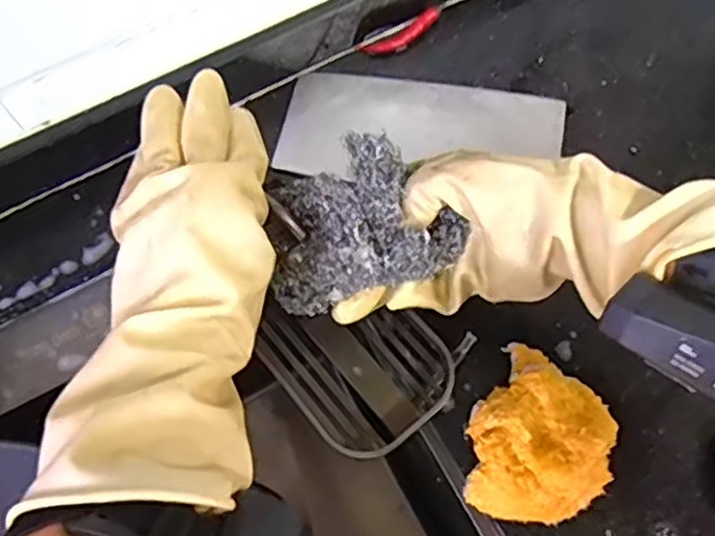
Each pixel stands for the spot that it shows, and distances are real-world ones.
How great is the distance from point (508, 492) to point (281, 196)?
0.217 m

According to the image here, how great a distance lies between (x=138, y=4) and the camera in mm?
480

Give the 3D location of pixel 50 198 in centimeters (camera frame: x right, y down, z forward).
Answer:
(-23.4, -5.3, 53.9)

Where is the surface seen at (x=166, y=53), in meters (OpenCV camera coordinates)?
(-0.136, -0.154, 0.504)

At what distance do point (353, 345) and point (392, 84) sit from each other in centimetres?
23.4

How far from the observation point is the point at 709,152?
1.741 ft

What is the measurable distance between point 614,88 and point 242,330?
0.377 metres

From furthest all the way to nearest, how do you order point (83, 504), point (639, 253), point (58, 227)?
point (58, 227) > point (639, 253) > point (83, 504)

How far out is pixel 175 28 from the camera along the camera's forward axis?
19.57 inches

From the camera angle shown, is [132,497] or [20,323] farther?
[20,323]

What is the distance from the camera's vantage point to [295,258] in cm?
40.5

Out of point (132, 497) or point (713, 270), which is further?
point (713, 270)

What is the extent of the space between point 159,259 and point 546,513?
263 mm

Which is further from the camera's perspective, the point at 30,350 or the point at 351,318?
the point at 30,350

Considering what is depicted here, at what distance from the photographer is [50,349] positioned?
19.93 inches

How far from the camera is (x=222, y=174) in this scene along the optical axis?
36.2 cm

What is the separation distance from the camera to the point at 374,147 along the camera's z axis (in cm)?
38.5

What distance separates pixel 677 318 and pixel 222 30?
1.238ft

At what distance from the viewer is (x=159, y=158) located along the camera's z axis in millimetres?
382

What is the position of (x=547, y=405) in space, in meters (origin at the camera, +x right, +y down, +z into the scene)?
(0.112, 0.081, 0.408)

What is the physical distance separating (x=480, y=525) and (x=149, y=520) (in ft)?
0.825

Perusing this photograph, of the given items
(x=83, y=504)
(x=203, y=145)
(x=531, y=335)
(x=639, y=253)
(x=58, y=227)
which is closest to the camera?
(x=83, y=504)

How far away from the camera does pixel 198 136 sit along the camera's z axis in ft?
1.252
